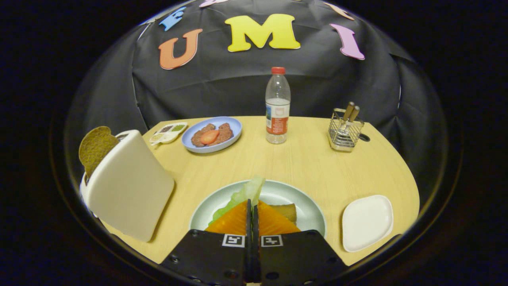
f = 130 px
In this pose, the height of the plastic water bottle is 221 mm.
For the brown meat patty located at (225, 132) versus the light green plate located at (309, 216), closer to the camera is the light green plate.
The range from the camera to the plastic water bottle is 283 mm.
